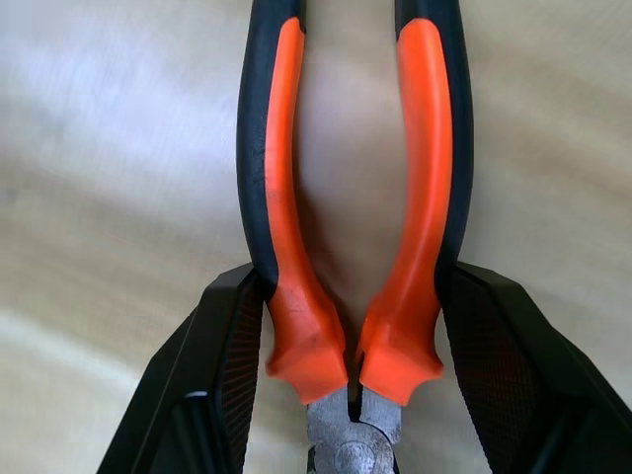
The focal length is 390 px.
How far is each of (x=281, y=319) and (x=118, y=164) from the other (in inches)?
2.44

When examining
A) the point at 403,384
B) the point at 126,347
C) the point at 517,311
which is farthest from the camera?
the point at 126,347

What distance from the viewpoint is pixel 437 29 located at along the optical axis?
7.9 centimetres

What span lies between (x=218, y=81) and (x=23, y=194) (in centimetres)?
6.3

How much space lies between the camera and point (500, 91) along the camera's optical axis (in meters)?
0.095

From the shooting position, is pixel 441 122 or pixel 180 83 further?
pixel 180 83

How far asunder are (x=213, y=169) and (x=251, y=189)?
25 millimetres

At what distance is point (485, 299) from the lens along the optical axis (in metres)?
0.073

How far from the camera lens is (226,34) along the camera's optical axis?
98 millimetres

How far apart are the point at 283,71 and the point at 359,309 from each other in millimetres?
61

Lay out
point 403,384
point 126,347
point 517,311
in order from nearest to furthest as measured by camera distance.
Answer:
point 517,311 < point 403,384 < point 126,347

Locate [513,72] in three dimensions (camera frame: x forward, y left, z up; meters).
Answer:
(0.095, -0.051, 0.041)

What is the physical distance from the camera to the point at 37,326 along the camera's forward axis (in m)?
0.113

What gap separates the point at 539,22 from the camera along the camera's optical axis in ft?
0.310

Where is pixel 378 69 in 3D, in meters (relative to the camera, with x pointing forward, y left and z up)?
(0.094, -0.017, 0.041)

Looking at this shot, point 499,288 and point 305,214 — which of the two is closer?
point 499,288

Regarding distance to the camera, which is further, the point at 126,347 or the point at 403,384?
the point at 126,347

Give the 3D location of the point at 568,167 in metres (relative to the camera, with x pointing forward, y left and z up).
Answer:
(0.100, -0.067, 0.018)

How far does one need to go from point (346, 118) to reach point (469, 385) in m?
0.068

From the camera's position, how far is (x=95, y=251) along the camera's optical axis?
0.109 metres

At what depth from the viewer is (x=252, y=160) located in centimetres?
8.2

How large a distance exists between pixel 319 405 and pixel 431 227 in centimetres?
4.9

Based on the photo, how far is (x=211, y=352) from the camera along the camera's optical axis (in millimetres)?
63
